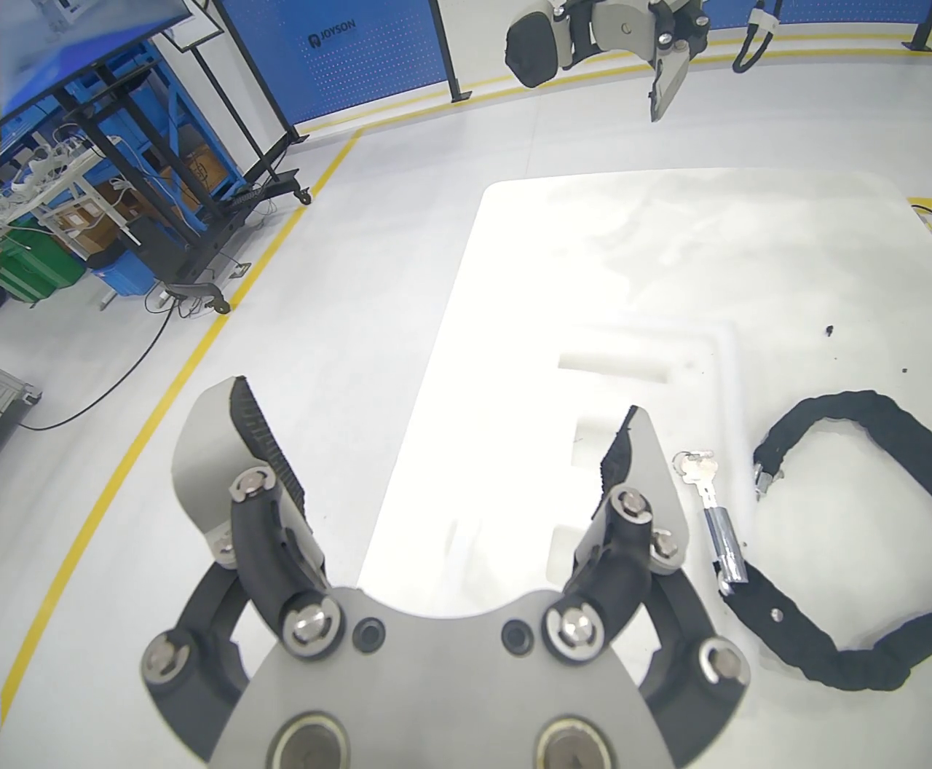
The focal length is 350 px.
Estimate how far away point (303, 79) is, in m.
2.674
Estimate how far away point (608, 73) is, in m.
2.139
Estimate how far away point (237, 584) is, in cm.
8.0
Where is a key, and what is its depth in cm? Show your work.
Pixel: (697, 468)
Endpoints: (690, 452), (746, 582)
Apparent span = √((746 − 690)² + (582 − 452)²) = 142 px
Real span ≈ 9.5 cm
Distance = focal length × real span ÷ apparent span = 350 × 9.5 ÷ 142 = 23.4 cm
